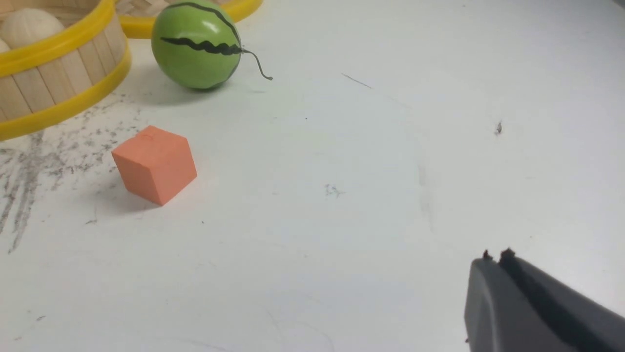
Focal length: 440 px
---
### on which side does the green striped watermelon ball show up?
left

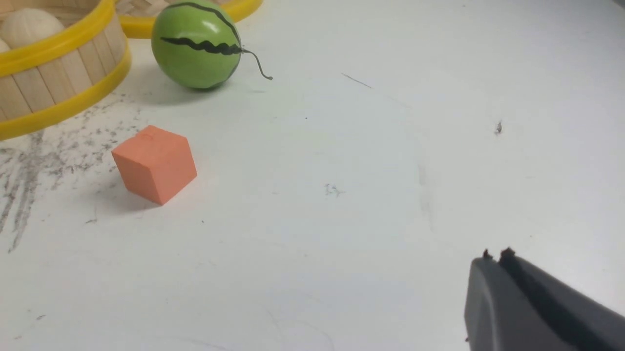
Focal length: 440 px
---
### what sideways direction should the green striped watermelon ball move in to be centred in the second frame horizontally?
right

